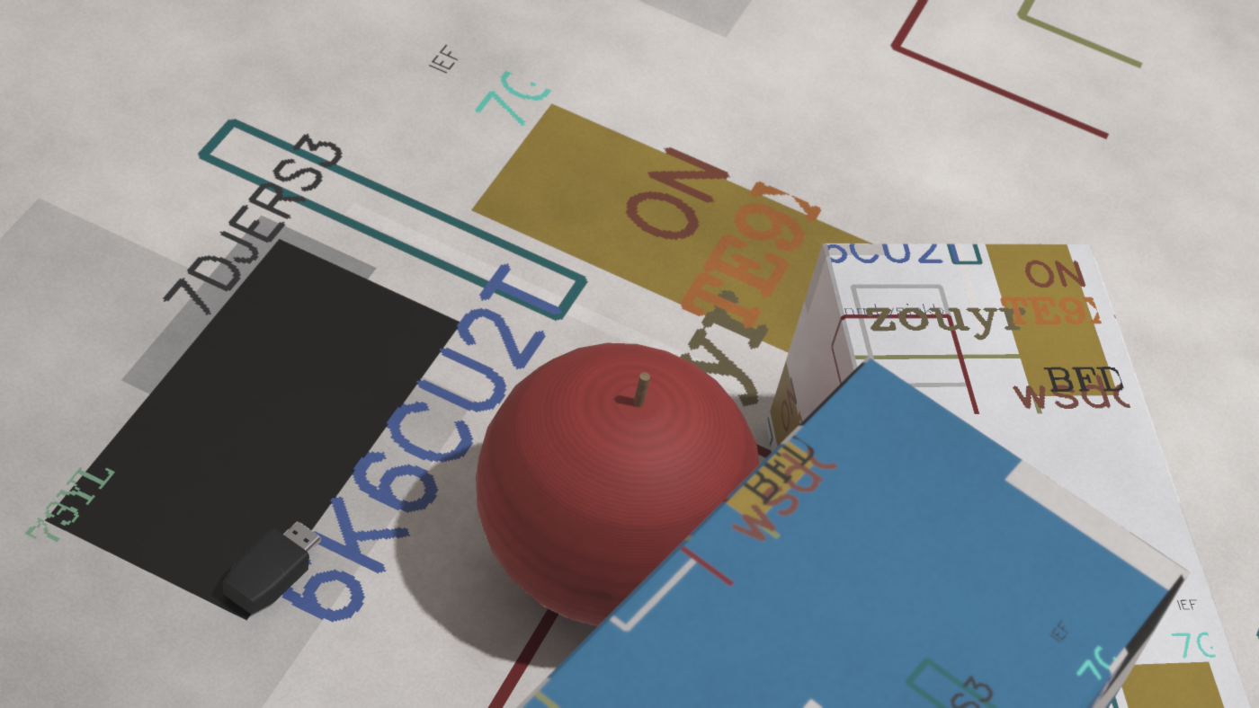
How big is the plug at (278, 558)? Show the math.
Physical size: about 2.7 cm
Endpoints: (234, 601), (309, 529)
Size in the image = sqrt((309 - 234)^2 + (601 - 529)^2) = 104 px
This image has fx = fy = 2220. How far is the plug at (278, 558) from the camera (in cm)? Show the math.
Distance from the camera = focal length * physical size / size in the image = 2220 * 2.7 / 104 = 57.6 cm
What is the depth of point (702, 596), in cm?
32.1
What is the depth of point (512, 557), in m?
0.54
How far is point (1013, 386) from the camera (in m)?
0.54
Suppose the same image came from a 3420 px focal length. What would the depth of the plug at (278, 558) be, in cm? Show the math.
Distance from the camera = focal length * physical size / size in the image = 3420 * 2.7 / 104 = 88.8 cm
